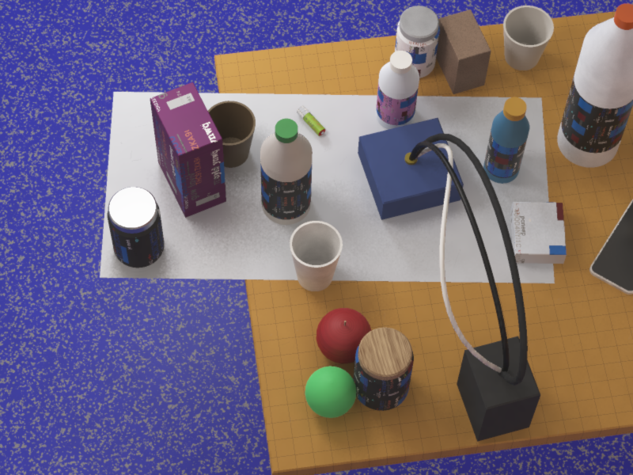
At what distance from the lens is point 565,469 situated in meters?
2.881

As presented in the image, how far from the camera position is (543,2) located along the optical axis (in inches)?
131.94

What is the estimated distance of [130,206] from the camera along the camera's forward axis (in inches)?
85.65

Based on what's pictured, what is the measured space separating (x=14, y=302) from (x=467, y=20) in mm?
1098

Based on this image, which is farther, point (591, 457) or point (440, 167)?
point (591, 457)

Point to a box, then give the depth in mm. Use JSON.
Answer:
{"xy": [189, 149], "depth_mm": 2154}

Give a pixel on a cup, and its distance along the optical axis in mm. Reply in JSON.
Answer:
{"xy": [316, 254], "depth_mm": 2254}

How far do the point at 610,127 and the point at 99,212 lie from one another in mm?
1178

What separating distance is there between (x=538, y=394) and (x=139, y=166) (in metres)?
0.664

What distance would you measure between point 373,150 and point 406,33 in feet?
0.570

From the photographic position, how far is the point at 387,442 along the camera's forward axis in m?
2.147

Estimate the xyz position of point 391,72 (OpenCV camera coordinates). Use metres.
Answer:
(0.103, -0.227, 2.273)

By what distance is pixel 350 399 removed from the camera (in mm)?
2122

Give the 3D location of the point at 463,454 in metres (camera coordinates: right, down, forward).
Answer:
(0.193, 0.284, 2.166)

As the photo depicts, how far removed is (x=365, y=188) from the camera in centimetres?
232.5

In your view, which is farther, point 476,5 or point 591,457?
point 476,5

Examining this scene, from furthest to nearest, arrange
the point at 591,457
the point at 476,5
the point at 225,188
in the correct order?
the point at 476,5 → the point at 591,457 → the point at 225,188

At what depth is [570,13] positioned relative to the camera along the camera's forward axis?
3.340 metres

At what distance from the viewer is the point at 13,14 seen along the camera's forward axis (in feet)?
10.875
